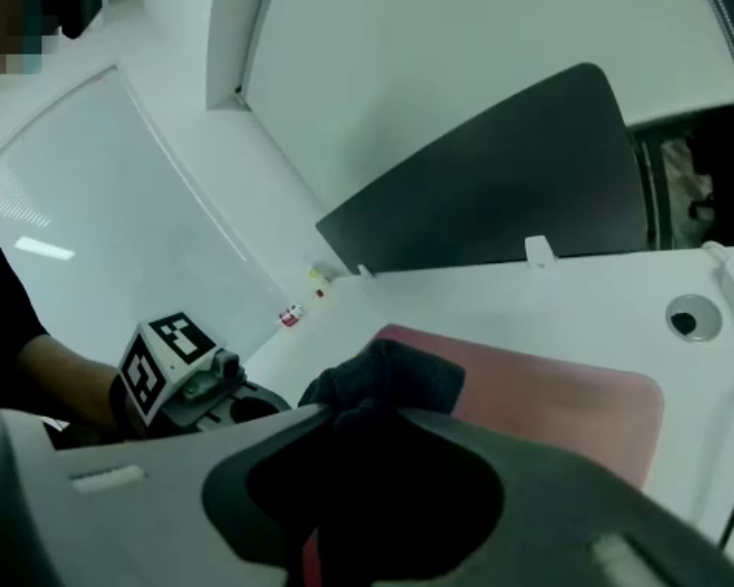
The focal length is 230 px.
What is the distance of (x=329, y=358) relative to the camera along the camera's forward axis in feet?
1.671

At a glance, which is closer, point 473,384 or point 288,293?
point 473,384

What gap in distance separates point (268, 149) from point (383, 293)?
0.758 meters

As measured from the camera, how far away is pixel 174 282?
0.706m

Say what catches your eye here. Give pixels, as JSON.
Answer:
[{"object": "cloth", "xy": [391, 372]}]

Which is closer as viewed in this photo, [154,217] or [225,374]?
[225,374]

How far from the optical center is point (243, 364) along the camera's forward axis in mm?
847

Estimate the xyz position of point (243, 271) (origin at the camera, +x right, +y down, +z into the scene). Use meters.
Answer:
(-0.478, -0.083, 0.843)

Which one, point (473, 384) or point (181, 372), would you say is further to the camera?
point (473, 384)

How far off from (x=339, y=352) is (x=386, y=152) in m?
0.487

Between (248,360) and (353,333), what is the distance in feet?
1.906

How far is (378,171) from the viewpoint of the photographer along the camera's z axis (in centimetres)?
57.4

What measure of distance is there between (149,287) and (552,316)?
1088 mm

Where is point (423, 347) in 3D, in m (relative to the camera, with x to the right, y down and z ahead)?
(0.089, 0.086, 0.357)

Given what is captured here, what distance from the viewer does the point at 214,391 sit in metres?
0.177

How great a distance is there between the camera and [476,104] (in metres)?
0.320

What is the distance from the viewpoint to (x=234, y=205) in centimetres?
78.2

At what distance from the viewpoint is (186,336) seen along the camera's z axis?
174 millimetres
